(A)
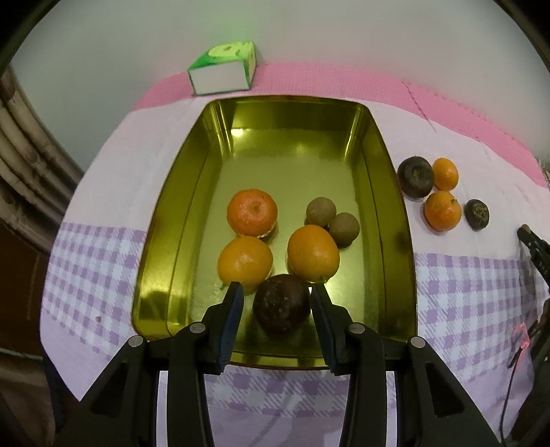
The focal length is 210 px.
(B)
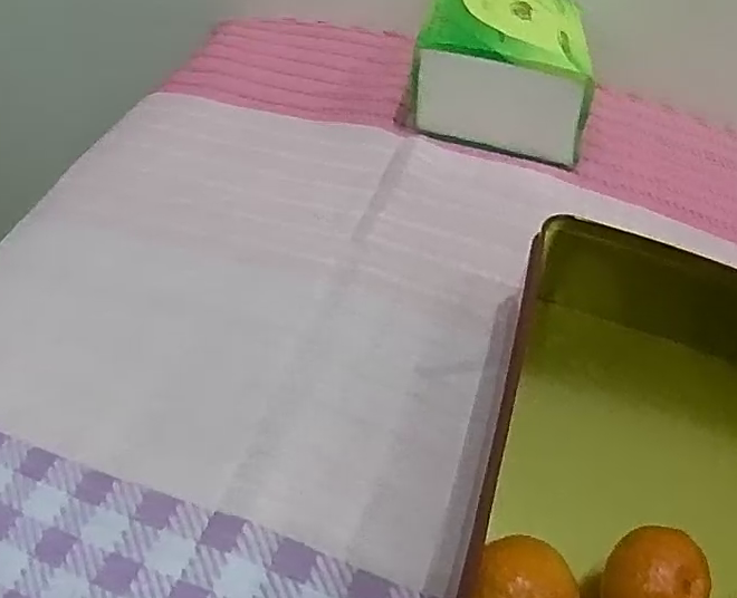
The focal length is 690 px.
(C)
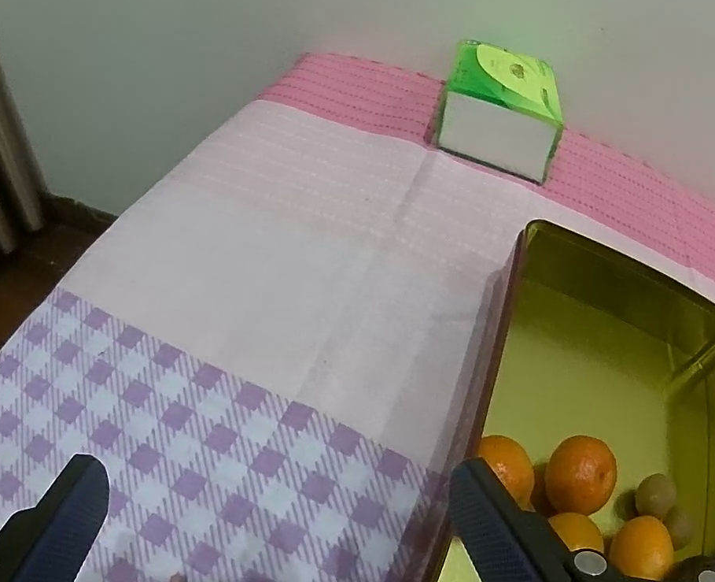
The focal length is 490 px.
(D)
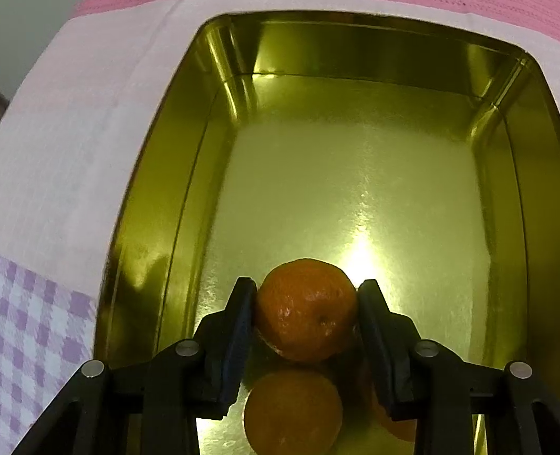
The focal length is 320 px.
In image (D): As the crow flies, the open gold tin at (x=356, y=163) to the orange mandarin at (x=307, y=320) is 8.5cm.
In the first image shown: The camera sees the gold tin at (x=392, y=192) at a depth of 14.1cm.
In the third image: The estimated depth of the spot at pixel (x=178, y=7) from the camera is 49.9cm.
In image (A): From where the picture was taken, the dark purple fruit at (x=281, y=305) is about 12.1cm away.
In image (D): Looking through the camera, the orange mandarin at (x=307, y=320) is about 10.1cm away.
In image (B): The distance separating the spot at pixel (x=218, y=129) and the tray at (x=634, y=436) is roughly 27.0cm.
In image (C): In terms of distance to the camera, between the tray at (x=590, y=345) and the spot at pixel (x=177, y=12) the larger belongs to the spot at pixel (x=177, y=12).
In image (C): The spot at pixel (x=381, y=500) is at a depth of 20.1cm.
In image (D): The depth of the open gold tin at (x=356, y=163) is 15.1cm.
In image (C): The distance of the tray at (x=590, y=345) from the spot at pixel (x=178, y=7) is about 57.3cm.
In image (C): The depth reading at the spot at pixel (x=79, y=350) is 22.6cm.
